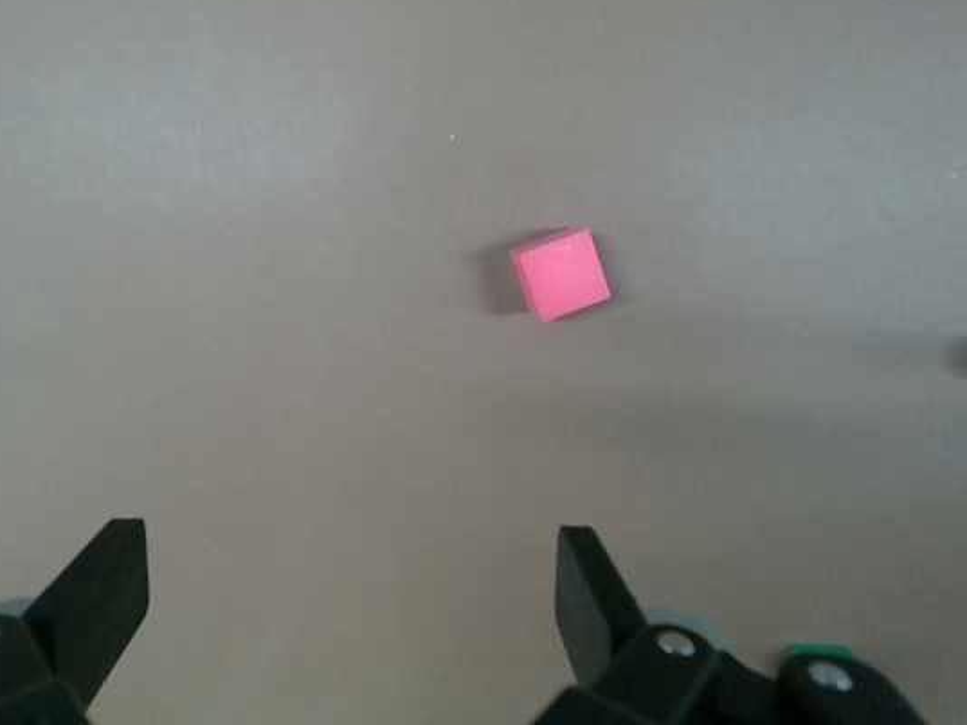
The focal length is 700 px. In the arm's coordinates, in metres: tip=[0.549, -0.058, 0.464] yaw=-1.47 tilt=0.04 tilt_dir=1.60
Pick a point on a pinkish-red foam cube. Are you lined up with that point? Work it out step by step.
Pinkish-red foam cube: pixel (560, 270)
Spot straight below the gripper: (408, 325)
Error right in the image ≈ 0.125 m
Error up in the image ≈ 0.051 m
Image right, in the arm's axes = (cos(yaw), sin(yaw)) = (cos(-1.47), sin(-1.47)) = (0.101, -0.995)
Image up, in the arm's axes = (-sin(yaw), cos(yaw)) = (0.995, 0.101)
Move = error right × image right + error up × image up = 0.125 × (0.101, -0.995) + 0.051 × (0.995, 0.101) = (0.063, -0.119) m
Goal = tip + move = (0.549, -0.058) + (0.063, -0.119) = (0.612, -0.177) m
Distance to move = √(0.063² + (-0.119)²) = 0.135 m
Lined up (within 0.02 m)? 0.135 ≥ 0.02, so no
